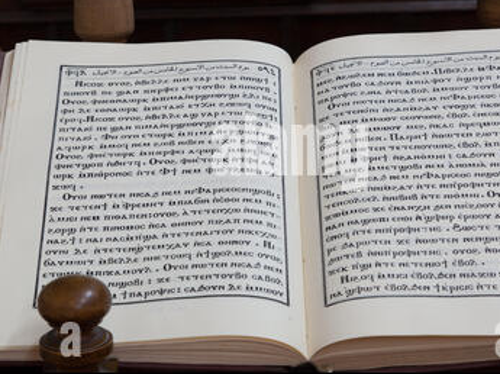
> please estimate depth for the book page at x=152, y=192
[millimetres]
Roughly 1067 millimeters.
> From where this photo was taken, how far away is pixel x=412, y=270? [millimetres]
Roughly 1019 millimeters.
> the depth at pixel x=202, y=163? [millimetres]
Roughly 1085 millimeters.
> Could you check if pixel x=276, y=100 is closer to the camera than 2000 millimeters? Return a boolean.
True
> Estimate the distance between the camera and pixel x=10, y=65. [millimetres]
Roughly 1164 millimeters.
> What is the true 3D distance from pixel x=412, y=270 to the book page at x=152, y=192? [millimetres]
Roughly 212 millimeters.
